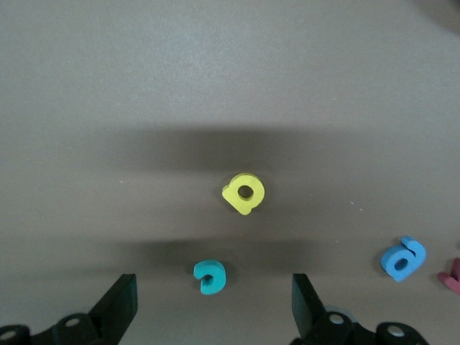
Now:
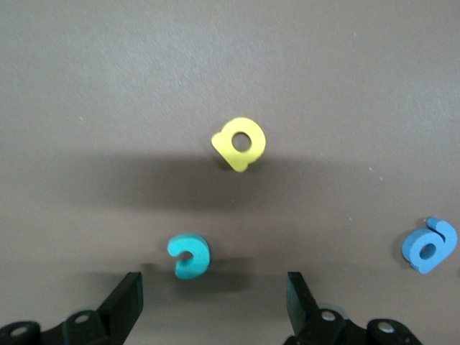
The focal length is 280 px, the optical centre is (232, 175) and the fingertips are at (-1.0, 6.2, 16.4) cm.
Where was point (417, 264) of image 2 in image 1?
[393, 274]
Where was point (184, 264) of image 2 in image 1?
[207, 283]
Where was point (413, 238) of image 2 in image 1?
[389, 254]
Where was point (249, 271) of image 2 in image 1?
[258, 285]
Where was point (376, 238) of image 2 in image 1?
[359, 255]
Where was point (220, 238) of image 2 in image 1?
[233, 262]
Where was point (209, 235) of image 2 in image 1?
[224, 260]
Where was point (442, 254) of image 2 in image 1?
[413, 266]
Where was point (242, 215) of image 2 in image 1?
[250, 245]
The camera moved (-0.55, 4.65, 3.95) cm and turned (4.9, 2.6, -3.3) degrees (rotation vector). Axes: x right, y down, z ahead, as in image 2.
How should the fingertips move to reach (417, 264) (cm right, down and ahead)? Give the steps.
Match in image 1: (393, 274)
Lens distortion: small
With the camera's turn undone = (393, 274) rotated by (-4.9, -2.6, 3.3) degrees = (375, 308)
Disparity in y = 308 - 264 = 44 px
Pixels from centre = 308 - 175 = 133 px
Depth = (focal length × move down - pixels from centre × move ahead) / disparity = (280 × 4.65 - 133 × 3.95) / 44 = (1302 - 525.35) / 44 = 776.65 / 44 = 17.7 cm
Right of the camera ≈ 11.9 cm
Down from the camera ≈ 5.6 cm
From the fingertips = (right, down, depth) - fingertips = (11.9, 5.6, 17.7) - (-1.0, 6.2, 16.4) = (12.9, -0.6, 1.3) cm
Between the fingers? no
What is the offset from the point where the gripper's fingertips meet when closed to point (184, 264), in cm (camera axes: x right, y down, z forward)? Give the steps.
Match in image 1: (207, 283)
Lens distortion: small
With the camera's turn undone = (207, 283) rotated by (-4.9, -2.6, 3.3) degrees = (186, 310)
Disparity in y = 310 - 264 = 46 px
Pixels from centre = 310 - 175 = 135 px
Depth = (focal length × move down - pixels from centre × move ahead) / disparity = (280 × 4.65 - 135 × 3.95) / 46 = (1302 - 533.25) / 46 = 768.75 / 46 = 16.7 cm
Right of the camera = (x - centre x) × depth / focal length = (184 - 232) × 16.7 / 280 = -2.9 cm
Down from the camera = (y - centre y) × depth / focal length = (264 - 175) × 16.7 / 280 = 5.3 cm
From the fingertips = (right, down, depth) - fingertips = (-2.9, 5.3, 16.7) - (-1.0, 6.2, 16.4) = (-1.9, -0.9, 0.3) cm
Between the fingers? yes
